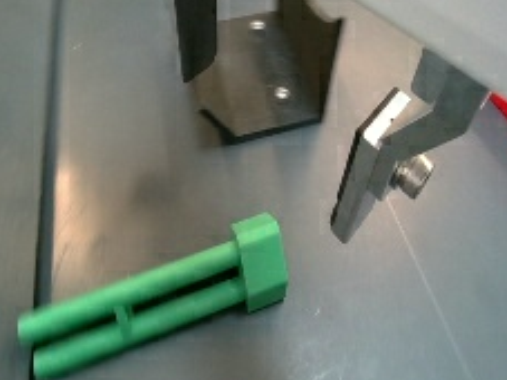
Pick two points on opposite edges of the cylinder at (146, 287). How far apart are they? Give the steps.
Physical span ≈ 12.3 cm
Edge pixels: (18, 333), (237, 256)
Apparent span = √((237 - 18)² + (333 - 256)²) = 232 px
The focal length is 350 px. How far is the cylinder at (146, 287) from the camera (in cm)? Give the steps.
Depth = focal length × physical span / apparent span = 350 × 12.3 / 232 = 18.6 cm
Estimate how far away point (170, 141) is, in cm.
28.6
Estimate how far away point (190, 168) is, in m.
0.274
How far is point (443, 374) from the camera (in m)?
0.208
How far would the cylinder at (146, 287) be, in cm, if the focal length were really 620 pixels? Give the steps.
Depth = focal length × physical span / apparent span = 620 × 12.3 / 232 = 32.9 cm
